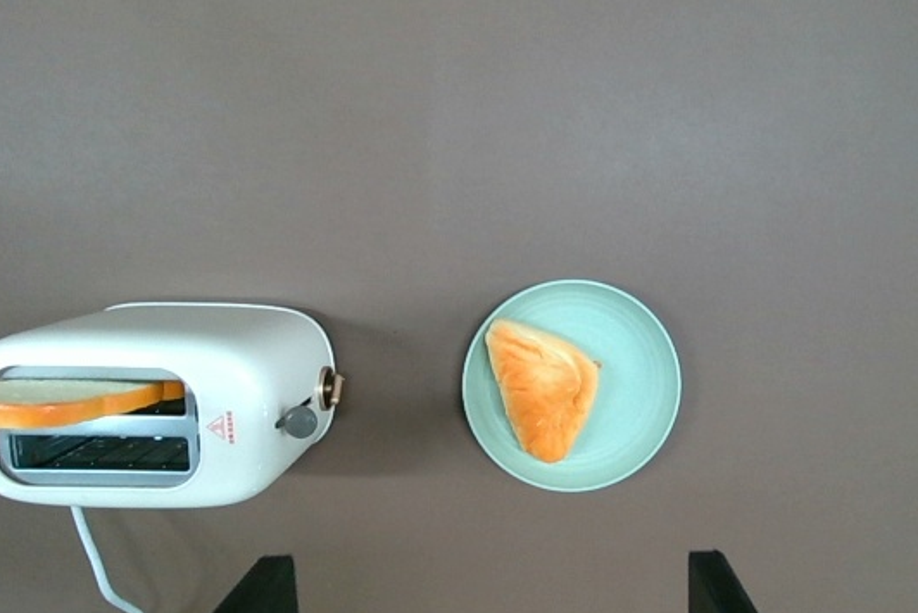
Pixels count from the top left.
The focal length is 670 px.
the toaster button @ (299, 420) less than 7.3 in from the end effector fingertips no
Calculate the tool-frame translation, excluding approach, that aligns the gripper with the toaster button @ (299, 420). left by 6.7 in; down by 2.5 in
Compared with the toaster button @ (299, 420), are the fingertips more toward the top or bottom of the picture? bottom
